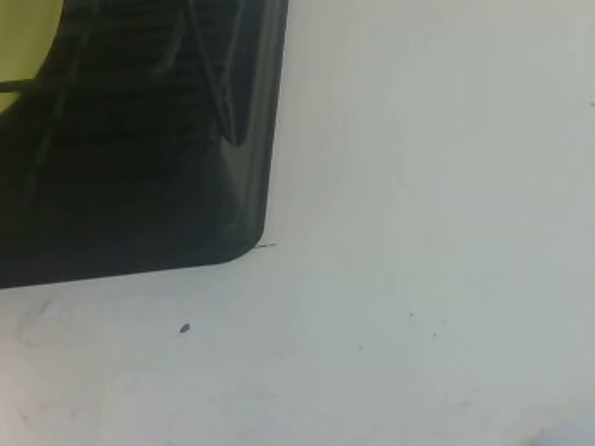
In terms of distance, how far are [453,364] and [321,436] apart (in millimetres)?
48

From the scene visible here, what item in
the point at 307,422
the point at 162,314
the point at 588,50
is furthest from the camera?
the point at 588,50

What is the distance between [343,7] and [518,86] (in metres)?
0.130

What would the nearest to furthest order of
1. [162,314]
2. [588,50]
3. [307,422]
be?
[307,422], [162,314], [588,50]

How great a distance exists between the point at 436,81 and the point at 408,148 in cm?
5.5

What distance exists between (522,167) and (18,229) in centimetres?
19.0

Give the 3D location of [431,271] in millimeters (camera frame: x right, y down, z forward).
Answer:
(46, 17, 358)

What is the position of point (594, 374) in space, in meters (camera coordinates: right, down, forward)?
(0.089, 0.045, 0.306)

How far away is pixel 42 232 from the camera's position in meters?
0.382

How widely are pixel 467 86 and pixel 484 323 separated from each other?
155mm

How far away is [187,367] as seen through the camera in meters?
0.341

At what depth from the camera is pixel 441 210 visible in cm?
38.7

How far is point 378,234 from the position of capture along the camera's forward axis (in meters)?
0.382

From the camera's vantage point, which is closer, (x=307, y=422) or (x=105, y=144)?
(x=307, y=422)

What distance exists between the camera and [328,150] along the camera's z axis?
0.435 meters

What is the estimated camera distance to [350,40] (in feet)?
1.680

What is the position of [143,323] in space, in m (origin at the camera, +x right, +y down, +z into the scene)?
(-0.054, 0.035, 0.364)

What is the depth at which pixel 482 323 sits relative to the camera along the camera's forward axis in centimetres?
33.3

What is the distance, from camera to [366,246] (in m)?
0.377

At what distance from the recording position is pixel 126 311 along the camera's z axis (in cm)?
37.2

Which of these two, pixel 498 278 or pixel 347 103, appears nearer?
pixel 498 278

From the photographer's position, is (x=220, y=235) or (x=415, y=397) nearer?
(x=415, y=397)

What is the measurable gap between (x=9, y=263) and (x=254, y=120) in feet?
0.365
